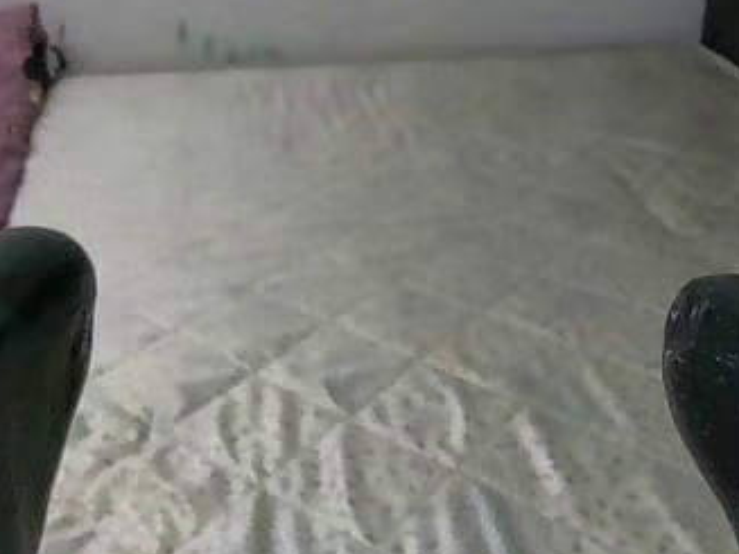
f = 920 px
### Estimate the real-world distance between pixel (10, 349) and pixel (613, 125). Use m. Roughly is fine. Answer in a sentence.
They're about 1.23 m apart.

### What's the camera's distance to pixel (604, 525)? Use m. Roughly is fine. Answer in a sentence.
Pixel (604, 525) sits about 0.62 m away.

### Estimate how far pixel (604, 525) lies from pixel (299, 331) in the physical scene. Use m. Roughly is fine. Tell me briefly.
approx 0.31 m

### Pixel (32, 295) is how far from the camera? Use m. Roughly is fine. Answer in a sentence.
It's roughly 0.08 m from the lens.

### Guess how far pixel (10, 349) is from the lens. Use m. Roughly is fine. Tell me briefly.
Depth: 0.07 m.

